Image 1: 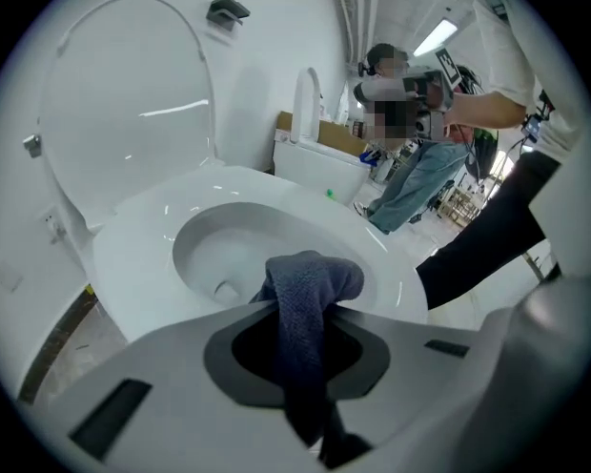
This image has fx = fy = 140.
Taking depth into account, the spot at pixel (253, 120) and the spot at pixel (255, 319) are 114.9 cm apart.
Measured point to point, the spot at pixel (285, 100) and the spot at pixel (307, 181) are 87.3 cm apart.
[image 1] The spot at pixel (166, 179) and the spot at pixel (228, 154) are 69.0 cm apart.
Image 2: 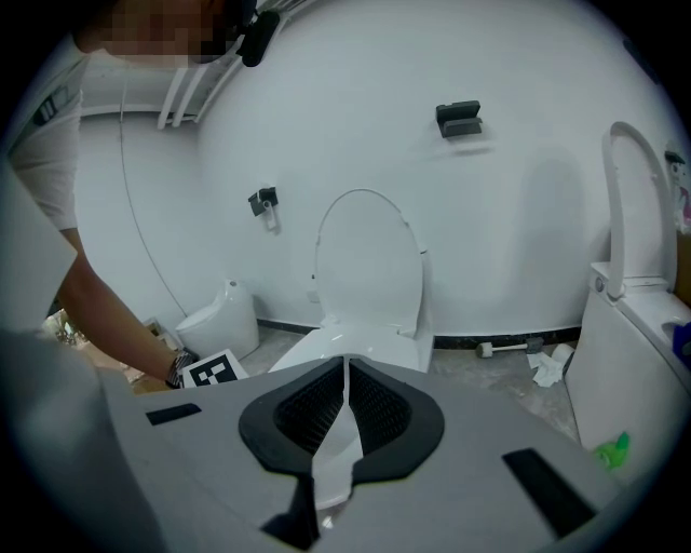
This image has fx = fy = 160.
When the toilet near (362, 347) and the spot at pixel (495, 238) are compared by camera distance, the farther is the spot at pixel (495, 238).
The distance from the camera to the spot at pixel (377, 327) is 45.3 cm.
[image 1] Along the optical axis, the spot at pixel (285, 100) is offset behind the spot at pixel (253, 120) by 19.6 cm.
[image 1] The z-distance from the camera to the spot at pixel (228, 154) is 76.6 cm.
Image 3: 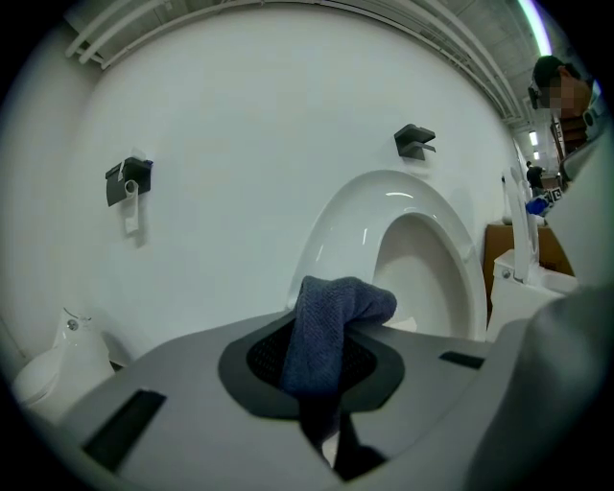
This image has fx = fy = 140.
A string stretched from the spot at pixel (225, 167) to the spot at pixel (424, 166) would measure 78.7 cm.
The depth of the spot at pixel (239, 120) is 36.8 cm.
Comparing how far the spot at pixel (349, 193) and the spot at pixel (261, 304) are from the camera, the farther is the spot at pixel (261, 304).
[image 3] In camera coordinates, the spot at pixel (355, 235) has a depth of 16.5 cm.
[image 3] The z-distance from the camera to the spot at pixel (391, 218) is 17.2 cm.
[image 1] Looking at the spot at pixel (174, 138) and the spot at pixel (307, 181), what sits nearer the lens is the spot at pixel (174, 138).
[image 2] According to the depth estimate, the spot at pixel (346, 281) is 52.2 cm from the camera.
